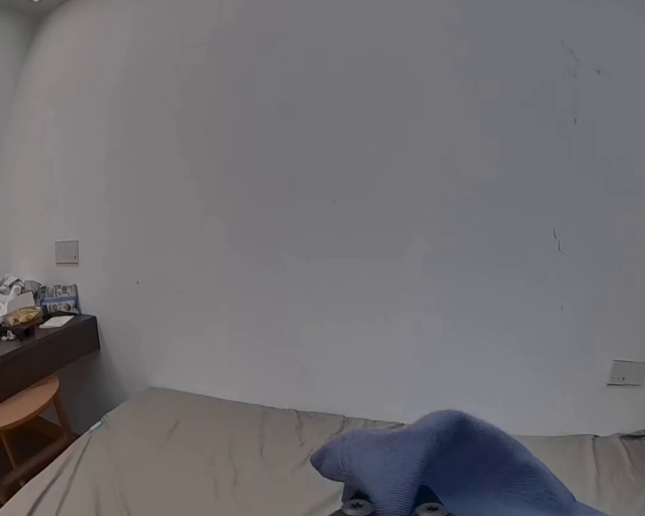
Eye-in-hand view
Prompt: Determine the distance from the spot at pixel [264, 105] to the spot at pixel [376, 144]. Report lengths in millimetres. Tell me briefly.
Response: About 373 millimeters.

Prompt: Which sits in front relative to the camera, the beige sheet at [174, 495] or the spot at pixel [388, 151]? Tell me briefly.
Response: Closer: the beige sheet at [174, 495]

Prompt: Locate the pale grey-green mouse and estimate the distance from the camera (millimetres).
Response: This image doesn't seem to have a pale grey-green mouse in it.

